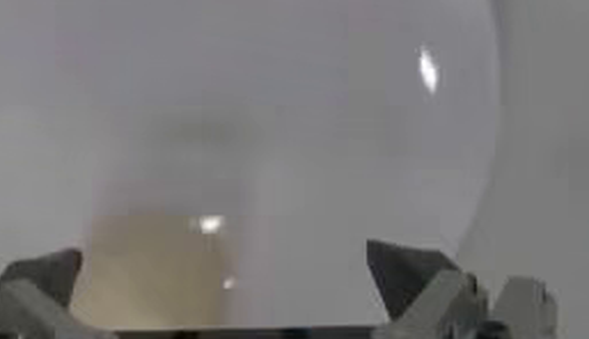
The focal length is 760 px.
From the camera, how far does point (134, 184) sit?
14.81 inches

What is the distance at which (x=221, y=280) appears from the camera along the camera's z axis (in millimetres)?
397

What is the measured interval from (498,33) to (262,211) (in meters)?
0.160

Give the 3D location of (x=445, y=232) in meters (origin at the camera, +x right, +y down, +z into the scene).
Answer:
(0.076, 0.031, 0.404)

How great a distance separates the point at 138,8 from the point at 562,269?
0.282m

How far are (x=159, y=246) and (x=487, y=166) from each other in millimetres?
172

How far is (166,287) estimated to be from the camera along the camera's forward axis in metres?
0.387

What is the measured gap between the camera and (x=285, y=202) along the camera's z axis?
15.67 inches

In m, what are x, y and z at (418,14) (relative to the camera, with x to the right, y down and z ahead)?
(0.062, -0.079, 0.388)

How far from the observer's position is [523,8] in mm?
419

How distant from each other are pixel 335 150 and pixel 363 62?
47 mm

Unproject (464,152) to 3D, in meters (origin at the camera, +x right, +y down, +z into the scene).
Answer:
(0.086, -0.010, 0.402)

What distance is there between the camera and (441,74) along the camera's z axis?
0.396 metres

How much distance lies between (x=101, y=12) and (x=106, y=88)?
3.7 centimetres

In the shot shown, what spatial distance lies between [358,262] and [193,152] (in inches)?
4.09

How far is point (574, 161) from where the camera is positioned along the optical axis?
1.460 feet

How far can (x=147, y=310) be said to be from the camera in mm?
385

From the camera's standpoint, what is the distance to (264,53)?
1.247 ft
